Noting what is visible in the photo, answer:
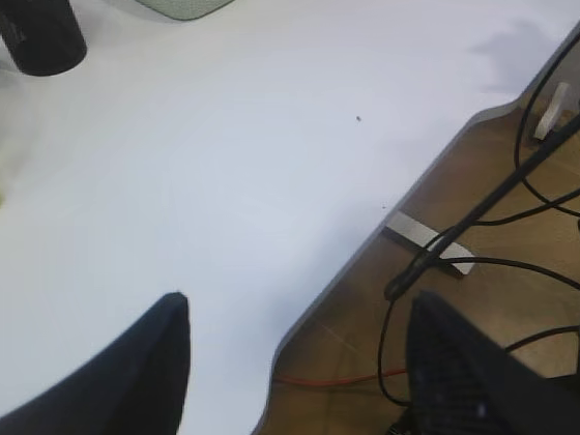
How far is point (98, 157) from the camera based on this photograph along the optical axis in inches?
18.86

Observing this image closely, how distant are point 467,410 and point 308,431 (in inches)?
38.82

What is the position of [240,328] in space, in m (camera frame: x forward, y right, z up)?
(0.374, -0.036, -0.080)

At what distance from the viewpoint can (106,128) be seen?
0.502m

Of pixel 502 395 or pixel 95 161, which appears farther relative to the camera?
pixel 95 161

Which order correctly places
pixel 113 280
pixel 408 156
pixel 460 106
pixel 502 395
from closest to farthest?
pixel 502 395 < pixel 113 280 < pixel 408 156 < pixel 460 106

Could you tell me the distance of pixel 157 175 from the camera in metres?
0.464

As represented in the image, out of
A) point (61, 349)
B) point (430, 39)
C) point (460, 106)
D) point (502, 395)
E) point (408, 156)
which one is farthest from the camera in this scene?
point (430, 39)

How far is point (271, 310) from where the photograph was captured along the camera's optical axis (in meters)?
0.382

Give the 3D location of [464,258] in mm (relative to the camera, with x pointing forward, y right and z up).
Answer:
(1224, 415, -97)

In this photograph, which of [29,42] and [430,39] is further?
[430,39]

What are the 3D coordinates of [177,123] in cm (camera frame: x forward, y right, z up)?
(50.5, -11.2, 9.4)

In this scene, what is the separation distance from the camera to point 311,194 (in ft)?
1.470

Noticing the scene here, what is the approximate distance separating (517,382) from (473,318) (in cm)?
115.6

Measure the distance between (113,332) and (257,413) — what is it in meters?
0.120

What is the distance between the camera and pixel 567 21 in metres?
0.603

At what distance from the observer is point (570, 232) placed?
131.4 centimetres

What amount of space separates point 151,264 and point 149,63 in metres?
0.267

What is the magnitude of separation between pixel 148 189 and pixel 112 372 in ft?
1.264

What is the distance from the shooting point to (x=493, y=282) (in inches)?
47.66

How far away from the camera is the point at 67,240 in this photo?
0.422 metres

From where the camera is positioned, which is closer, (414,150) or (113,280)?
(113,280)

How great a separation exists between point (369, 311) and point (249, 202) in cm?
76.4
